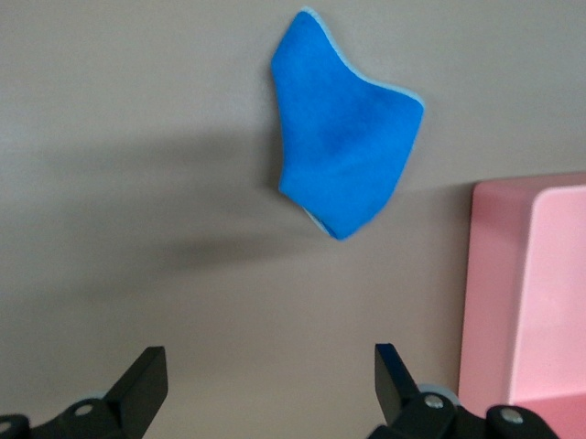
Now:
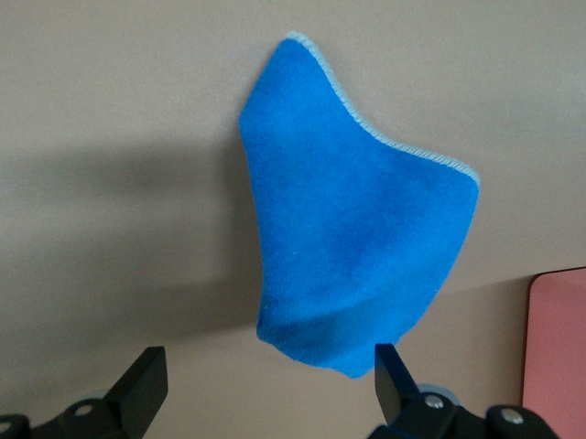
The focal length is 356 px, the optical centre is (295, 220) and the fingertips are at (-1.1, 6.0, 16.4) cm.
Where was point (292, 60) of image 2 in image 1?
[304, 25]
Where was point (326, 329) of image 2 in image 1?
[319, 186]
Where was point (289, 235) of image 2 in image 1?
[298, 127]
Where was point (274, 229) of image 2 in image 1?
[289, 123]
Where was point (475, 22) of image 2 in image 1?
out of view
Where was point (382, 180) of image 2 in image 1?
[359, 102]
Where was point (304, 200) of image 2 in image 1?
[308, 110]
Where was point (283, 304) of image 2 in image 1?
[294, 165]
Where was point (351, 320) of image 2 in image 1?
[336, 185]
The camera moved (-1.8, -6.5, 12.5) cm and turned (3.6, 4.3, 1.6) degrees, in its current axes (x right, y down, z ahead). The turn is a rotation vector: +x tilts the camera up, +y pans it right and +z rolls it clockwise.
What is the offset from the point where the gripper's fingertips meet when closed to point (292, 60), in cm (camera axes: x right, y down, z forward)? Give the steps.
In image 1: (304, 25)
Lens distortion: small, but the point shifts too little to triangulate reliably
Estimated depth ≈ 19.2 cm
Right of the camera = (x − centre x) × depth / focal length = (292 − 295) × 19.2 / 356 = -0.2 cm
Down from the camera = (y − centre y) × depth / focal length = (60 − 220) × 19.2 / 356 = -8.6 cm
Offset = (right, down, depth) − fingertips = (-0.2, -8.6, 19.2) − (-1.1, 6.0, 16.4) = (0.9, -14.6, 2.8) cm
Would closing now pinch that exact spot? no
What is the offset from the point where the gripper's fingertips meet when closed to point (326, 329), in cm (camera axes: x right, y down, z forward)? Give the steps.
In image 1: (319, 186)
Lens distortion: small
Without the rotation = (319, 186) rotated by (-3.6, -4.3, -1.6) degrees = (292, 208)
Parallax in y = 208 − 329 = -121 px
Pixels from centre = 208 − 220 = -12 px
Depth = (focal length × move down − pixels from centre × move ahead) / parallax = (356 × (-6.5) − (-12) × 12.5) / (-121) = (-2314 − (-150)) / (-121) = -2164 / (-121) = 17.9 cm
Right of the camera = (x − centre x) × depth / focal length = (326 − 295) × 17.9 / 356 = 1.6 cm
Down from the camera = (y − centre y) × depth / focal length = (329 − 220) × 17.9 / 356 = 5.5 cm
Offset = (right, down, depth) − fingertips = (1.6, 5.5, 17.9) − (-1.1, 6.0, 16.4) = (2.7, -0.5, 1.5) cm
Would closing now pinch that exact spot? no
